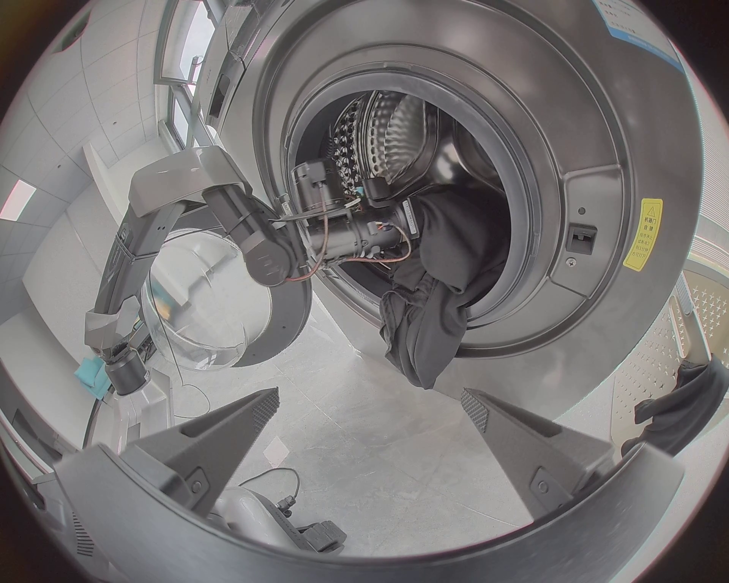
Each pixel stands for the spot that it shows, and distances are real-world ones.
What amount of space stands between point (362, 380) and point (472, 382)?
1.191 feet

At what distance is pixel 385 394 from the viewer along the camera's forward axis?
1.748 feet

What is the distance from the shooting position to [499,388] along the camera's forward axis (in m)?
0.281

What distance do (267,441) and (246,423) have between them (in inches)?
27.59

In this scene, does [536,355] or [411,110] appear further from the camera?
[411,110]

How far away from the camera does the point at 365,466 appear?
1.294 feet

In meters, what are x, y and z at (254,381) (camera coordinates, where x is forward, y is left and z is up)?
(0.752, 0.486, -0.400)

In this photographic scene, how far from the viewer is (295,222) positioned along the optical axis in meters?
0.199

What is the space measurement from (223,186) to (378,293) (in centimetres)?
27.9

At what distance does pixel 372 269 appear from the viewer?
382 millimetres

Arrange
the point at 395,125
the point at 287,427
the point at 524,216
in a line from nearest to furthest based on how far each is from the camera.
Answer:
the point at 524,216
the point at 395,125
the point at 287,427

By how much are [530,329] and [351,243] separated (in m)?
0.219

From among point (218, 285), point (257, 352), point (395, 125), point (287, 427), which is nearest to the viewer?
point (218, 285)

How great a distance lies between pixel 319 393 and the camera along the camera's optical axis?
61.2cm

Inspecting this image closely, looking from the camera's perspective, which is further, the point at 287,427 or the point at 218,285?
the point at 287,427

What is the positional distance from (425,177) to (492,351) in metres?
0.384

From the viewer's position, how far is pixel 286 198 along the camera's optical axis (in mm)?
299

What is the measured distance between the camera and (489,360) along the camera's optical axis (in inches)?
9.83

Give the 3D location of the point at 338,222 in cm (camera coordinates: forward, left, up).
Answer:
(20.4, 2.8, 7.3)

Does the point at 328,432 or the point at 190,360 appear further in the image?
the point at 328,432

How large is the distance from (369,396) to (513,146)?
61.8 centimetres

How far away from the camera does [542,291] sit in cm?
14.2

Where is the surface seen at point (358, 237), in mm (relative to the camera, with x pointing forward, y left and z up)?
(209, 7, 58)
